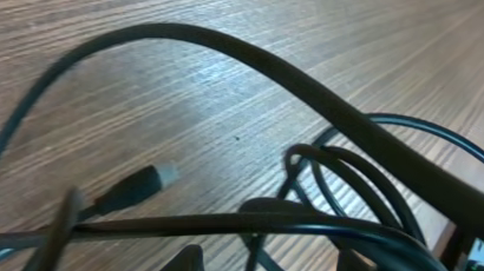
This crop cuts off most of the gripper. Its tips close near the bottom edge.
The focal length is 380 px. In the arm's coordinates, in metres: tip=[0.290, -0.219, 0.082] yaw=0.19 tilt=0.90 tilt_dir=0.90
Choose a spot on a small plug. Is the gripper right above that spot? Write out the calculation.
Small plug: at (138, 191)
Spot straight below the gripper: (115, 219)
Error right in the image ≈ 0.011 m
Error up in the image ≈ 0.012 m
Image right, in the arm's axes = (cos(yaw), sin(yaw)) = (cos(0.19), sin(0.19)) = (0.982, 0.189)
Image up, in the arm's axes = (-sin(yaw), cos(yaw)) = (-0.189, 0.982)
Move = error right · image right + error up · image up = 0.011 · (0.982, 0.189) + 0.012 · (-0.189, 0.982) = (0.009, 0.014) m
Target = tip + move = (0.290, -0.219) + (0.009, 0.014) = (0.299, -0.205) m
Distance to move = √(0.009² + 0.014²) = 0.017 m
Lined up (within 0.02 m)? 0.017 < 0.02, so yes
